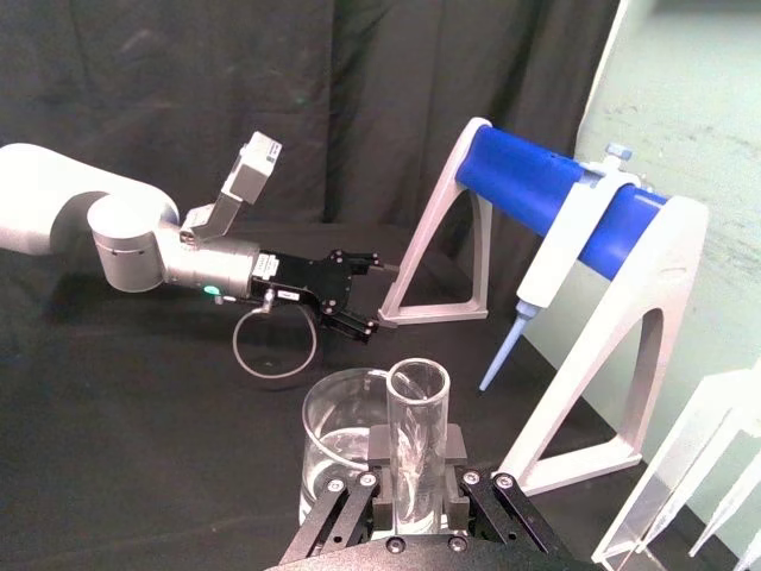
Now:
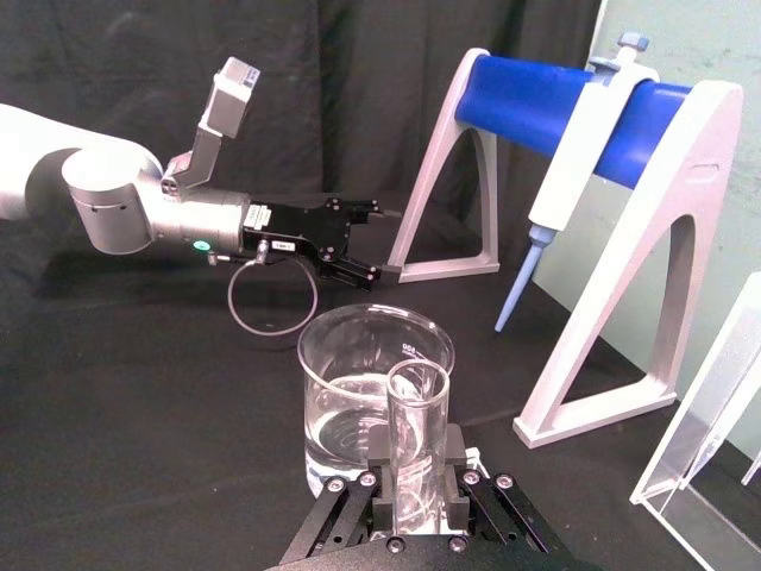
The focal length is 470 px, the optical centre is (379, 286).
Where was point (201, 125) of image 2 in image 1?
[224, 190]
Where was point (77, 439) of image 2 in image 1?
[85, 472]
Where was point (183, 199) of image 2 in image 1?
[198, 247]
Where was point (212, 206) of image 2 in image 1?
[224, 255]
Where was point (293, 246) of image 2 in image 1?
[297, 296]
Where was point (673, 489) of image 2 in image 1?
[630, 551]
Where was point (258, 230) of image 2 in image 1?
[266, 280]
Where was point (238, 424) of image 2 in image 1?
[236, 464]
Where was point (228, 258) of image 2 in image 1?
[234, 299]
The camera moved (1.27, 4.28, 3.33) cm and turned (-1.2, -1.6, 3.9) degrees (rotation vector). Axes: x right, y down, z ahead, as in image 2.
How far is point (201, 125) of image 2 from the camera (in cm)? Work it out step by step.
In image 1: (224, 190)
Lens distortion: small
Corrected for the turn = (224, 190) rotated by (1.2, 1.6, -3.9) degrees = (231, 191)
Disparity in y = 191 − 125 = 66 px
Pixels from centre = 191 − 286 = -95 px
Depth = (focal length × move down − pixels from centre × move ahead) / disparity = (470 × 4.28 − (-95) × 3.33) / 66 = (2011.6 − (-316.35)) / 66 = 2327.95 / 66 = 35.3 cm
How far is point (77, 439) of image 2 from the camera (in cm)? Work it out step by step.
In image 1: (85, 472)
Lens distortion: small
Corrected for the turn = (85, 472) rotated by (1.2, 1.6, -3.9) degrees = (118, 476)
Disparity in x = 118 − 77 = 41 px
Pixels from centre = 118 − 379 = -261 px
Depth = (focal length × move right − pixels from centre × move ahead) / disparity = (470 × 1.27 − (-261) × 3.33) / 41 = (596.9 − (-869.13)) / 41 = 1466.03 / 41 = 35.8 cm
